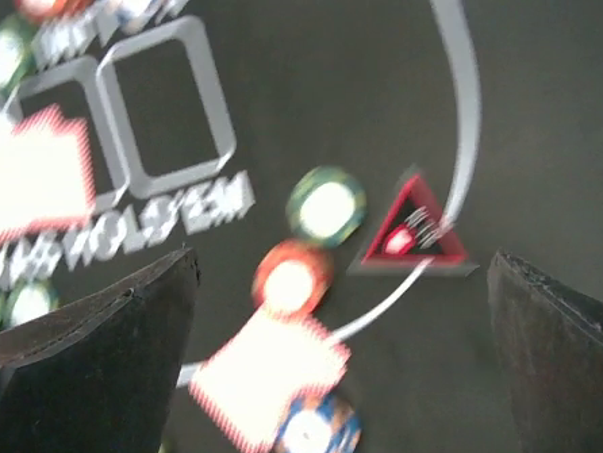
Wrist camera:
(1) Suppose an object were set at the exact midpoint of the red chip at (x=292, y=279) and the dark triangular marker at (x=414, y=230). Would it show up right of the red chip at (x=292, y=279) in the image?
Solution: yes
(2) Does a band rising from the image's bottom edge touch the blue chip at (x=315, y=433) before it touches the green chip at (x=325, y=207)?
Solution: yes
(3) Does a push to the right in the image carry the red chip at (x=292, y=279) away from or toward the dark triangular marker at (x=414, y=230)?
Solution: toward
